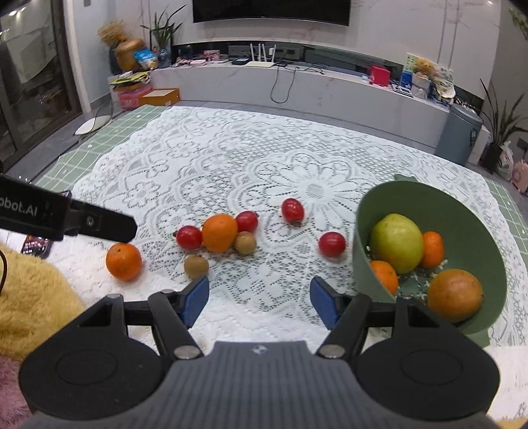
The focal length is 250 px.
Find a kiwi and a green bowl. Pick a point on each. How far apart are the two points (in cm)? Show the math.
Kiwi: at (195, 266), depth ≈ 25.3 cm
Green bowl: at (462, 211), depth ≈ 23.6 cm
Difference in the image plane ≈ 32.9 cm
Depth difference = 25.3 - 23.6 = 1.7 cm
Total distance = √(difference in the image plane² + depth difference²) = √(32.9² + 1.7²) = 32.9 cm
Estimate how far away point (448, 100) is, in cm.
123.7
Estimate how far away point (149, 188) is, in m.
0.38
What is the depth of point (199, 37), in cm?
165.3
